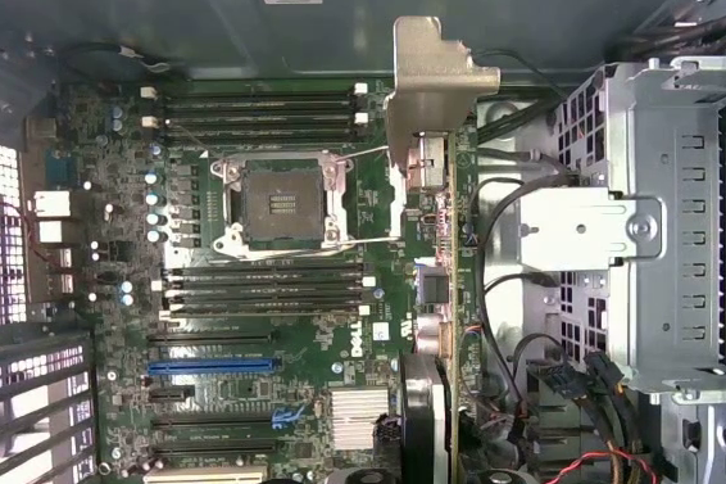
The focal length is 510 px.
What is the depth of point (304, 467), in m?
0.37
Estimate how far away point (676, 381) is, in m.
0.26
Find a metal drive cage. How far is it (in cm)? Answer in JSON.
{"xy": [675, 231], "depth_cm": 28.9}
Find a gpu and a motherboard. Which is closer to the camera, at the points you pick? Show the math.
Gpu: pixel (429, 411), depth ≈ 13.3 cm
Motherboard: pixel (252, 295), depth ≈ 35.8 cm
Comparison: 13.3 < 35.8
Closer to the camera: gpu
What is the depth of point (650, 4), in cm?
26.4
